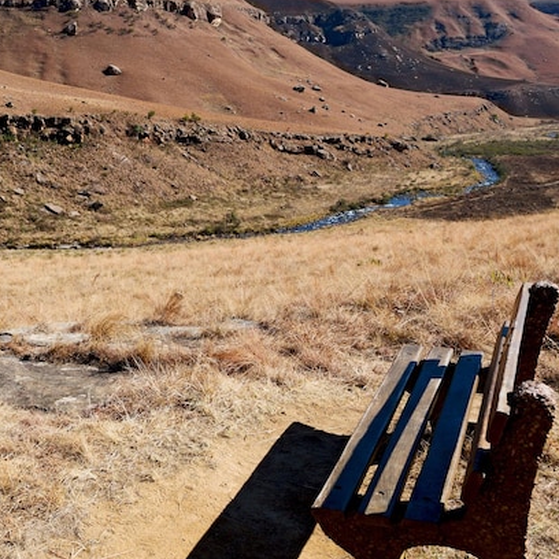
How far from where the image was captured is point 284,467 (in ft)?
14.7

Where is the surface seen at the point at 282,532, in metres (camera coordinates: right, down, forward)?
(0.02, 1.57, 3.79)

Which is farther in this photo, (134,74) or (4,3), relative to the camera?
(4,3)

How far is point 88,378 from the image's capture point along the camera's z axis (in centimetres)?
611

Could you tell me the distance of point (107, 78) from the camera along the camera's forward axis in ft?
203

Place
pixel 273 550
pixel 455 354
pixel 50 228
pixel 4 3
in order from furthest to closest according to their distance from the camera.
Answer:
pixel 4 3
pixel 50 228
pixel 455 354
pixel 273 550

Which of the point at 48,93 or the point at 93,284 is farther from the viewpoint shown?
the point at 48,93

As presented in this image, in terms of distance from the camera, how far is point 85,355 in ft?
21.8

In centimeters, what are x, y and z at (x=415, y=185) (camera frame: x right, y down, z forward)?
(1083, -747, 4774)

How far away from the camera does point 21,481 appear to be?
3.99 meters

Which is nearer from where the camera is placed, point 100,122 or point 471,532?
point 471,532

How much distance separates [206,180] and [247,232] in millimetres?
9483

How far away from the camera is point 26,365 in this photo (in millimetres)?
6547

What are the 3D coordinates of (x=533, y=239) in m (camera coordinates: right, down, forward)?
(5.26, -0.84, 12.41)

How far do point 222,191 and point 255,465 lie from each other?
37.8 m

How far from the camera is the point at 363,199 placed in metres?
42.2

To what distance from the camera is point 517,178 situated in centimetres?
4970

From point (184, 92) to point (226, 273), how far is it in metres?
52.3

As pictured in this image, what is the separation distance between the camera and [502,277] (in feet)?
27.8

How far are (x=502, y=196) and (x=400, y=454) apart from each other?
4113 cm

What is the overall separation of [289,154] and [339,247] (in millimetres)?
33640

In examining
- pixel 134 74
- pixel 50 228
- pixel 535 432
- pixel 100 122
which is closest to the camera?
pixel 535 432

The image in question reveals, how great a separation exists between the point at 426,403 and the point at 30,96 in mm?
44849
